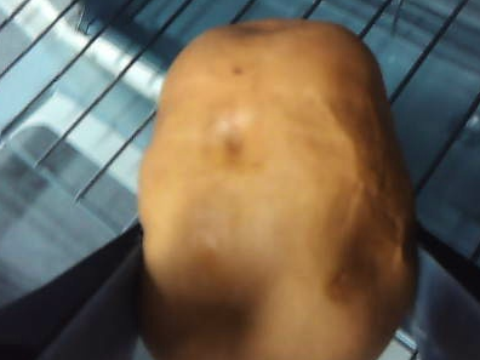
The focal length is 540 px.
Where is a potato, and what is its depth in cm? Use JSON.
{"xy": [278, 206], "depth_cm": 9.4}
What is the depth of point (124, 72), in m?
0.257
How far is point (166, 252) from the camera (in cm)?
9.9
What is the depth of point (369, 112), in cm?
10.7
